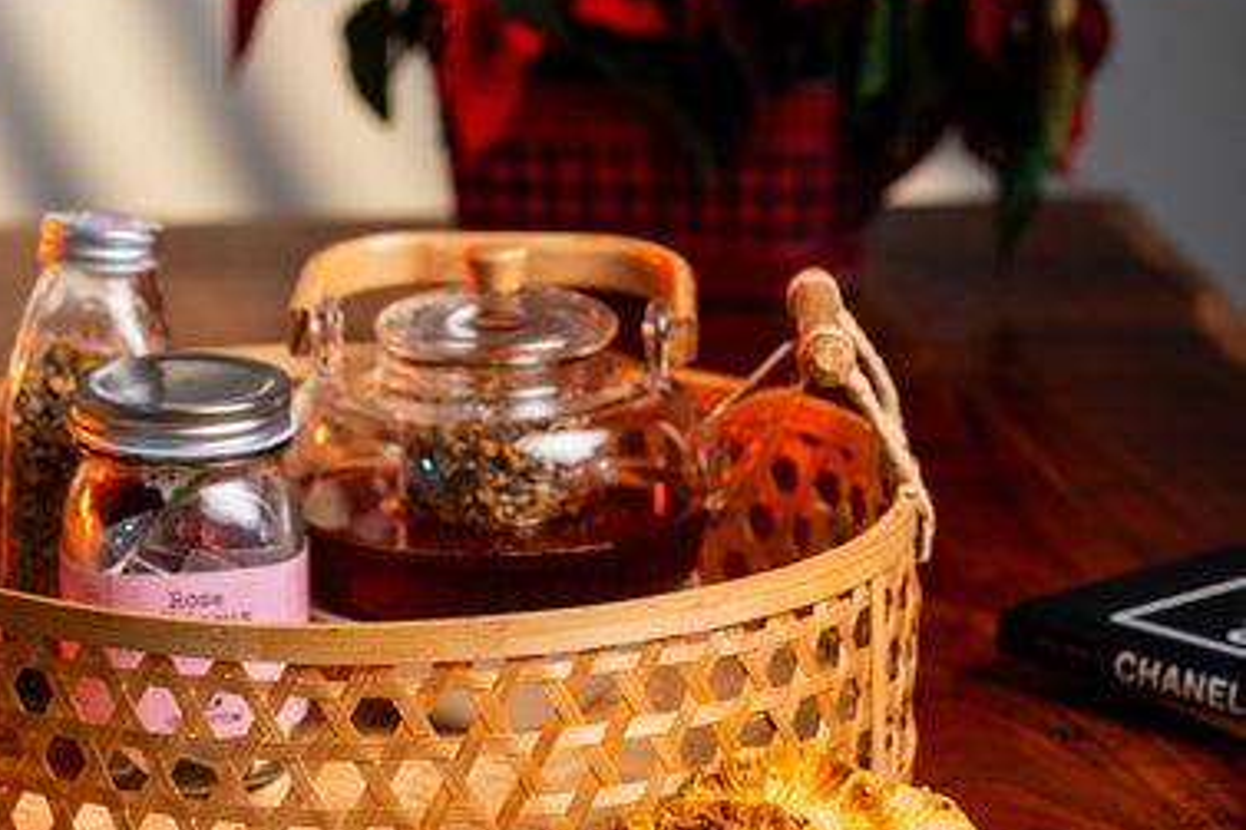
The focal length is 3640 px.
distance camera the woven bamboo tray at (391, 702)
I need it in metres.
It's 1.096 metres away.

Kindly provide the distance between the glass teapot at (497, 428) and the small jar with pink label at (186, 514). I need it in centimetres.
I'd say 12.9 centimetres.

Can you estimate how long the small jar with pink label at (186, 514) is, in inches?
I'd say 5.3 inches.

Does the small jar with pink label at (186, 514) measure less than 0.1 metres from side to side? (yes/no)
Yes.

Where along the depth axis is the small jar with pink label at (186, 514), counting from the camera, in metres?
It's about 1.148 metres away.

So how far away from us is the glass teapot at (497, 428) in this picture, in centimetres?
Close to 122.3 centimetres.

